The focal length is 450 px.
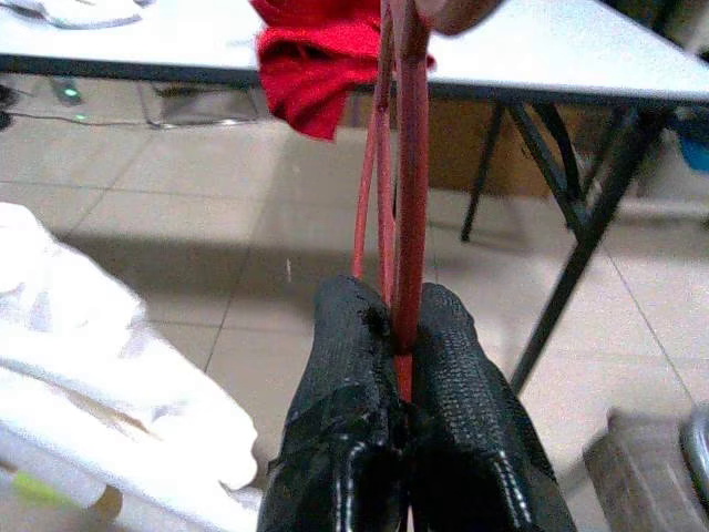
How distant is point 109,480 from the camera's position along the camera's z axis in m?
0.32

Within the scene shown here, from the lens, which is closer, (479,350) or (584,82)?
(479,350)

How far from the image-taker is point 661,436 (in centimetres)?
51.9

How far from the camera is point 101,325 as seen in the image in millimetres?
341

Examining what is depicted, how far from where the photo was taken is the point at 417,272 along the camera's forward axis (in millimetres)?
70

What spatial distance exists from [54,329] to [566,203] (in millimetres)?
678

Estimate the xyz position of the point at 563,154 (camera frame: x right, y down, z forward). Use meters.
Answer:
(0.344, -0.173, 0.731)

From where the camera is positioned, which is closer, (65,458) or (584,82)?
(65,458)

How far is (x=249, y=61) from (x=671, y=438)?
25.19 inches

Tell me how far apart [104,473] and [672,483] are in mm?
550

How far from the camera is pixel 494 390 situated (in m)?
0.06

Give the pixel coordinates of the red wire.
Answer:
(401,166)

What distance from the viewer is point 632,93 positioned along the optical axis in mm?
481

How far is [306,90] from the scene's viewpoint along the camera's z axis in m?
0.45

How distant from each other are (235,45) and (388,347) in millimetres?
565

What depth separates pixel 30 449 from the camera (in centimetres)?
28.9

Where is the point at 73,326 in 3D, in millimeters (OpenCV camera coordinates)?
(-200, 47, 324)
